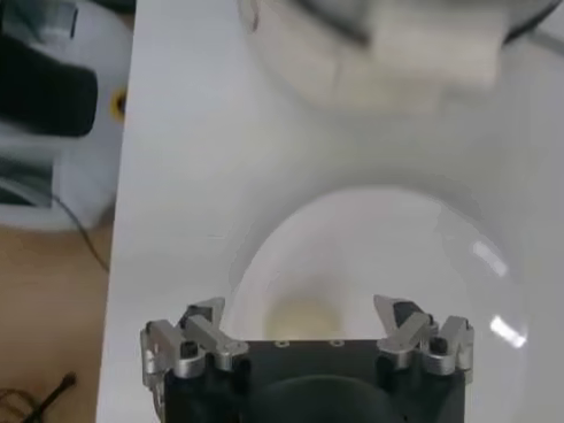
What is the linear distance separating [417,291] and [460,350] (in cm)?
26.1

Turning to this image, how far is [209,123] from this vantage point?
0.41m

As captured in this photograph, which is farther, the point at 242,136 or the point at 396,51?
the point at 242,136

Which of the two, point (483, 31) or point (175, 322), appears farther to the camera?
point (175, 322)

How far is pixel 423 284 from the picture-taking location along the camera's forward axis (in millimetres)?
402

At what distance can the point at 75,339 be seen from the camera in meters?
1.05

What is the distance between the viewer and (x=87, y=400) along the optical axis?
3.397 ft

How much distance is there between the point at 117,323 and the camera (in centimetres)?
37.7

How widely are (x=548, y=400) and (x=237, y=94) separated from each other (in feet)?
1.57

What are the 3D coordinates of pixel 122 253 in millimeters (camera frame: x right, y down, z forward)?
(-163, 43, 385)

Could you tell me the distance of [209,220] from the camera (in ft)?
1.30

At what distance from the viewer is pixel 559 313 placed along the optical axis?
1.376 ft

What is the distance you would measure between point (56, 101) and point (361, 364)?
906 mm

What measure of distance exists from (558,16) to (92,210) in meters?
0.94

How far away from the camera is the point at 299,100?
417 mm

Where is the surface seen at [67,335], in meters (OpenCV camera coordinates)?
(-0.602, 0.346, 1.047)

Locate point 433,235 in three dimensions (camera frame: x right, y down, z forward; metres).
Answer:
(0.160, 0.025, 0.399)

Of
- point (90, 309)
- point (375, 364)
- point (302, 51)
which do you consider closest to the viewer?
point (375, 364)

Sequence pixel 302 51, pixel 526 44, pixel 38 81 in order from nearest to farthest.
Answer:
pixel 302 51 < pixel 526 44 < pixel 38 81

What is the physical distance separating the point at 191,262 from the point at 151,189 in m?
0.09

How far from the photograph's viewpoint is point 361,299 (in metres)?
0.40

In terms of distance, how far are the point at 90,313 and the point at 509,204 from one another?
106.1cm

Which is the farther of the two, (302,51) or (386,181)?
(386,181)
